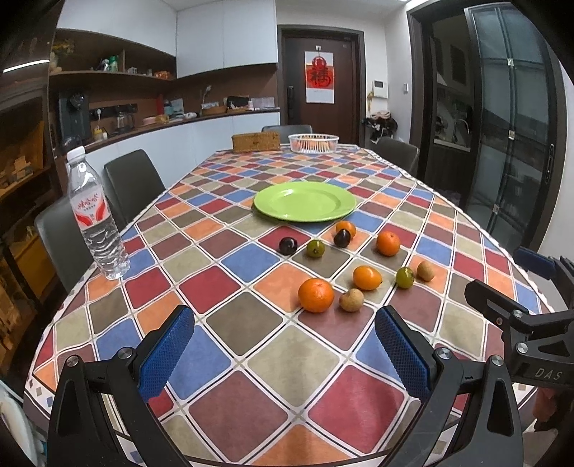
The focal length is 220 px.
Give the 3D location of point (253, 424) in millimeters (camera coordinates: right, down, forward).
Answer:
(-26, 150, 138)

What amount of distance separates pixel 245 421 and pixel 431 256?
1.162 feet

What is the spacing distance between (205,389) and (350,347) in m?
0.15

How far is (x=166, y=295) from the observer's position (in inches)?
10.41

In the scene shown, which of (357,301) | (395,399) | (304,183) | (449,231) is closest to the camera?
(395,399)

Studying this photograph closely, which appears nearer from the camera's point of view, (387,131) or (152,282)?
(152,282)

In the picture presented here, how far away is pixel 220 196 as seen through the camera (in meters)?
0.56

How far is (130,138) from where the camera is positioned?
37.92 inches

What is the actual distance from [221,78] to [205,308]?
2.46 meters

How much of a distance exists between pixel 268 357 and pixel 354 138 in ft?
8.91

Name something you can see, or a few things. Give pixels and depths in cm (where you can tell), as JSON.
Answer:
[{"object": "tan longan", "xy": [351, 300], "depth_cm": 22.8}, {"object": "water bottle", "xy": [94, 216]}, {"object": "bare green plate", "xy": [305, 201], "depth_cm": 48.7}]

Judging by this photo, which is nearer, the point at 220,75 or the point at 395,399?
the point at 395,399

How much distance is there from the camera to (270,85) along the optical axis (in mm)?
1883

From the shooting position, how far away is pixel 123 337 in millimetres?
201

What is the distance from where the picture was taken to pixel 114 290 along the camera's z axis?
26.7cm

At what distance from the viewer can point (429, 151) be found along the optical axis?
1.65m

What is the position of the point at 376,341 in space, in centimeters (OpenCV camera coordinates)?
(9.6, 10.2, 20.1)

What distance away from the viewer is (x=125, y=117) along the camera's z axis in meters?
1.16
